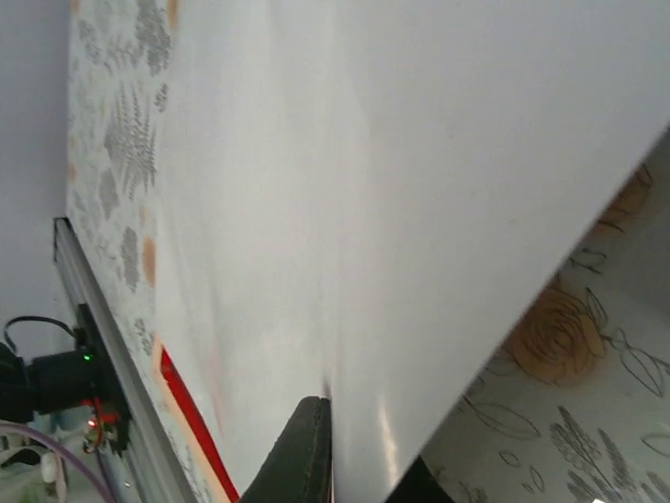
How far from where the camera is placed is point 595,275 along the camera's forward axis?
0.377 ft

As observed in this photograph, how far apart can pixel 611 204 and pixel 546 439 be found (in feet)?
0.213

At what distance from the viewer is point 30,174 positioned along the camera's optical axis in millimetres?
663

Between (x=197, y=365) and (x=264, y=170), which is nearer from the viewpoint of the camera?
(x=264, y=170)

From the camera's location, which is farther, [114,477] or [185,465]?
[114,477]

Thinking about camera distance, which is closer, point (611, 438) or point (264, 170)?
point (611, 438)

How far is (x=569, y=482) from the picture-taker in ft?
0.403

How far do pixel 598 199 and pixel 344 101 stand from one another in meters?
0.101

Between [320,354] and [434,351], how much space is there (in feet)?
0.219

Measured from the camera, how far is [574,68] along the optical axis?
0.375 ft

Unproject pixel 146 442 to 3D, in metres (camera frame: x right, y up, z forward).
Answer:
(-0.170, -0.172, 0.413)

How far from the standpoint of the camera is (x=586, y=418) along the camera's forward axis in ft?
0.389

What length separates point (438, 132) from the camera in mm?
148

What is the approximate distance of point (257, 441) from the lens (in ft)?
0.818

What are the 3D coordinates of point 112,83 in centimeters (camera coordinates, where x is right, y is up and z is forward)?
(-20.6, 15.6, 42.8)

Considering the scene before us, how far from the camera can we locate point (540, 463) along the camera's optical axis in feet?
0.423

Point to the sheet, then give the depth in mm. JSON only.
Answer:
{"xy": [385, 176], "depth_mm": 165}

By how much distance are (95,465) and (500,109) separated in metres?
0.626
